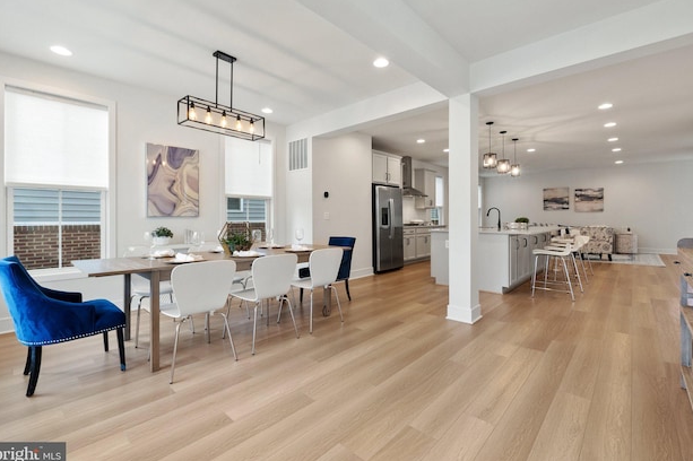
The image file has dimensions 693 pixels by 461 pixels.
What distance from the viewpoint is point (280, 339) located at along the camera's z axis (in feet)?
10.1

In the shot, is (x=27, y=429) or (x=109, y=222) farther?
(x=109, y=222)

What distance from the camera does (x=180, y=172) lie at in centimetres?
440

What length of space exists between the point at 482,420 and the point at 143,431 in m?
1.85

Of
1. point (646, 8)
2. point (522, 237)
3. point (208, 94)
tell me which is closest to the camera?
point (646, 8)

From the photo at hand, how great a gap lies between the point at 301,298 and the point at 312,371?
165 centimetres

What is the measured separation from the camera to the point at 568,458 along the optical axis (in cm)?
153

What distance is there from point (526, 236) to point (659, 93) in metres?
2.47

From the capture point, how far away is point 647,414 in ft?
6.02

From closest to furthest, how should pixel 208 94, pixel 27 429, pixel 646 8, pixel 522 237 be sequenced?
pixel 27 429 → pixel 646 8 → pixel 208 94 → pixel 522 237

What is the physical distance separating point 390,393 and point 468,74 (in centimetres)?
319

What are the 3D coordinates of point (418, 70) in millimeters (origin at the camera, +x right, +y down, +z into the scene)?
(661, -1461, 2912)

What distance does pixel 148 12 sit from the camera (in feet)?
8.37

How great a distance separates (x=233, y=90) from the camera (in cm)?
413

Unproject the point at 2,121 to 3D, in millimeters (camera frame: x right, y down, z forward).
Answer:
(-3437, -1093, 3237)

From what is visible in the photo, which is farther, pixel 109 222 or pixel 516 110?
pixel 516 110

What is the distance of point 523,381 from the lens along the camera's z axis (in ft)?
7.34

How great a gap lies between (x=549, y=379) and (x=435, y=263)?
332 cm

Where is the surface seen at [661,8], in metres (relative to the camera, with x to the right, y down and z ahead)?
(2.37, -1.67, 2.37)

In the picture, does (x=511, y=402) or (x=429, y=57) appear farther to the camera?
(x=429, y=57)

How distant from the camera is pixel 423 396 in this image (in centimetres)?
207

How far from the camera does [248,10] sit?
2.52 m

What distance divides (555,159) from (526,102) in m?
5.52
